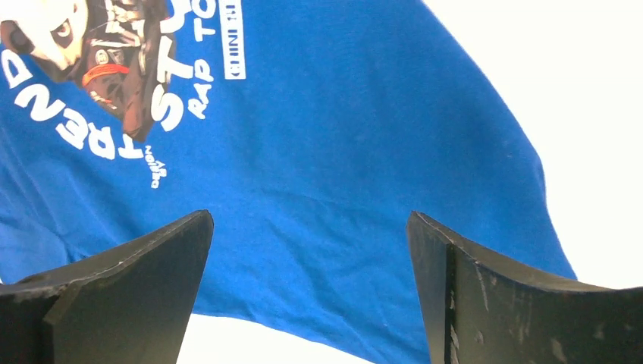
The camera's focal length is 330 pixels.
Q: Forward gap along the gripper's axis between gripper tips and the blue cloth at [360, 132]?
A: 2.7 inches
Q: Left of the end effector or right of it, where's the blue cloth at [360, 132]?
A: right
